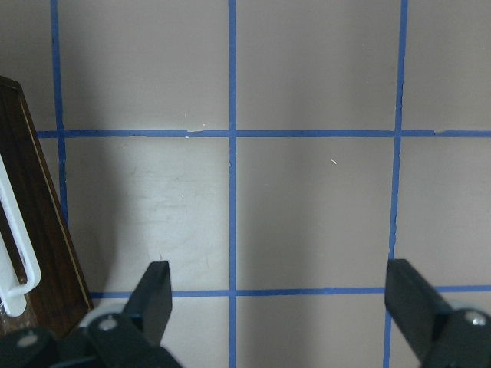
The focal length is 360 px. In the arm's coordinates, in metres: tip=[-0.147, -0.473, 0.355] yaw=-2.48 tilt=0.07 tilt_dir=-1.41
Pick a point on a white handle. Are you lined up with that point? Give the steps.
White handle: at (12, 291)
Where the gripper would land: (257, 174)
Error right in the picture ≈ -0.242 m
Error up in the picture ≈ -0.089 m
Picture right, in the arm's axes = (cos(yaw), sin(yaw)) = (cos(-2.48), sin(-2.48)) = (-0.789, -0.614)
Picture up, in the arm's axes = (-sin(yaw), cos(yaw)) = (0.614, -0.789)
Move = error right × picture right + error up × picture up = -0.242 × (-0.789, -0.614) + (-0.089) × (0.614, -0.789) = (0.136, 0.219) m
Goal = tip + move = (-0.147, -0.473) + (0.136, 0.219) = (-0.011, -0.254) m
Length of the move = √(0.136² + 0.219²) = 0.258 m
Lined up (within 0.02 m)? 0.258 ≥ 0.02, so no
